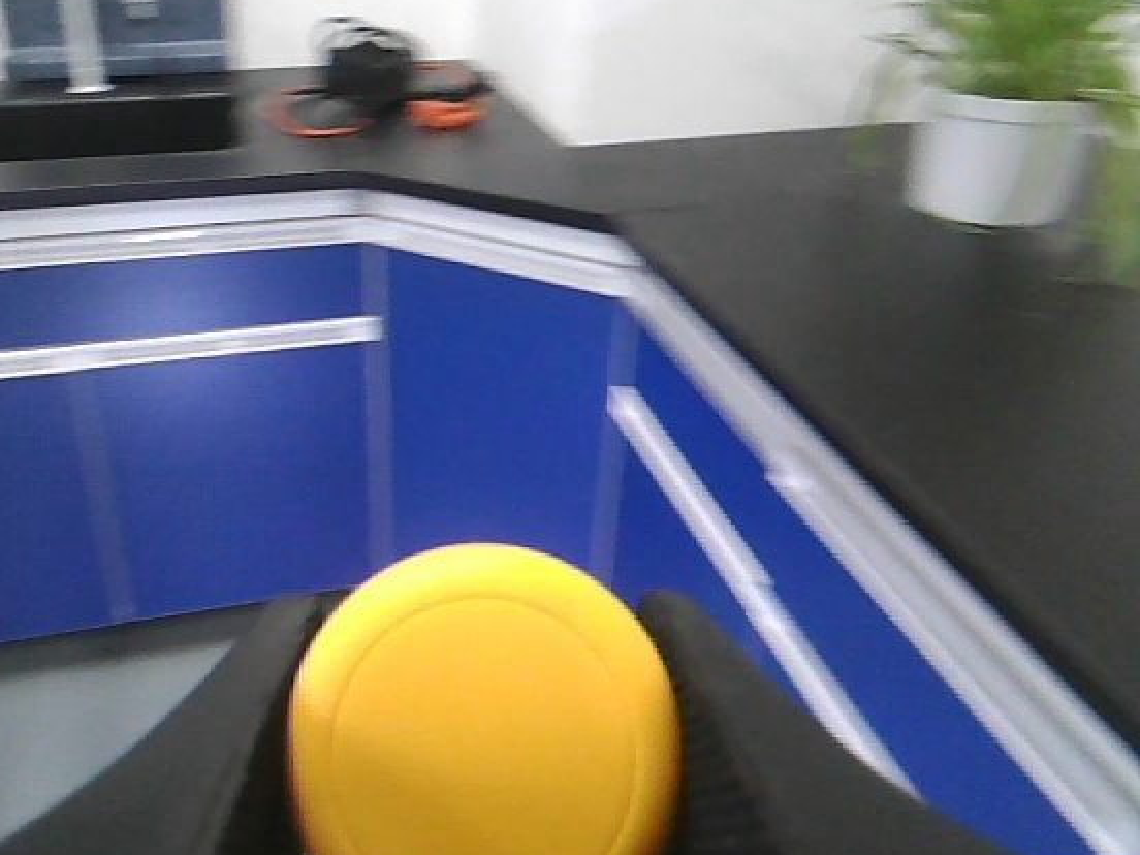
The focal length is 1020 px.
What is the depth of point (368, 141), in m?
1.469
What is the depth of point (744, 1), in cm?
136.4
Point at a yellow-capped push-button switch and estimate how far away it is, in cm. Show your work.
Location: (486, 740)
Opposite edges: (292, 744), (678, 744)
Apparent span = 678 - 292 = 386 px
Physical span ≈ 3.6 cm
Depth = focal length * physical span / apparent span = 1020 * 3.6 / 386 = 9.5 cm
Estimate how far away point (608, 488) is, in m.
1.308
